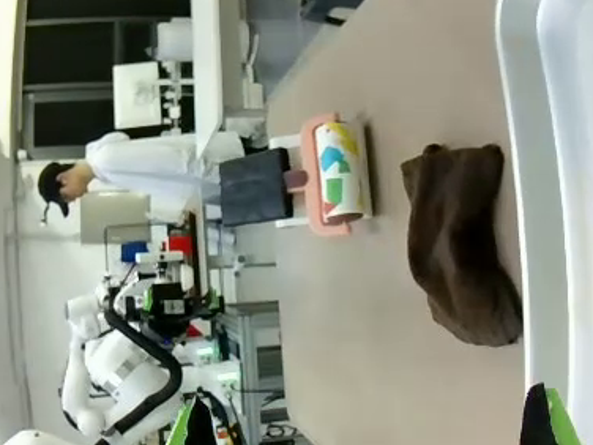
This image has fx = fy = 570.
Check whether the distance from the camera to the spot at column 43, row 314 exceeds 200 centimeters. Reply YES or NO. YES
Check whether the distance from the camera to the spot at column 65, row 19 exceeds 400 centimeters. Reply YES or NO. YES
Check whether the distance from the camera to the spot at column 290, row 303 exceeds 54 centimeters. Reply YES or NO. YES
